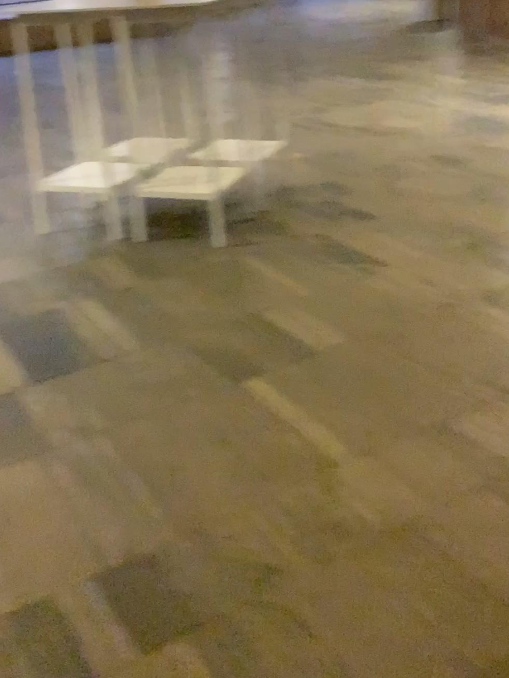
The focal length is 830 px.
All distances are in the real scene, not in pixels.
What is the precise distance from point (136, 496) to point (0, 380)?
36.7 inches

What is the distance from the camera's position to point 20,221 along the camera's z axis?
188 inches

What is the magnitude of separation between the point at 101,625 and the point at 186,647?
0.22m

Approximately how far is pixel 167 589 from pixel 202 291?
5.93 ft

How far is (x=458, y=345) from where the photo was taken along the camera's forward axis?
307 cm

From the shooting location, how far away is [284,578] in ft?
6.83

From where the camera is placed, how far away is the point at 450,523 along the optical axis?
2.21 metres

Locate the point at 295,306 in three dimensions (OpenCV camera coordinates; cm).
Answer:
(17, -14, 347)

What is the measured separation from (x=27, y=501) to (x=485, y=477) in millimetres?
1304

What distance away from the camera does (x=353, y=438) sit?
259 centimetres

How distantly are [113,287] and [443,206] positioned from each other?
185cm

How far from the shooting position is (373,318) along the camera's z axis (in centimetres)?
332

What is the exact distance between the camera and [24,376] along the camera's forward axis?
3073 mm

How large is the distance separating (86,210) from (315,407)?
8.47 feet

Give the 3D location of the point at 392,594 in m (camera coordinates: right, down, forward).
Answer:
(0.33, 0.60, 2.01)

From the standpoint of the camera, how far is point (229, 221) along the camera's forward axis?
4.48m

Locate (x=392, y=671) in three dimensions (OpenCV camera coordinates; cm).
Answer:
(29, 70, 181)

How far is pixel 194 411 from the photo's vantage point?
2.80 meters
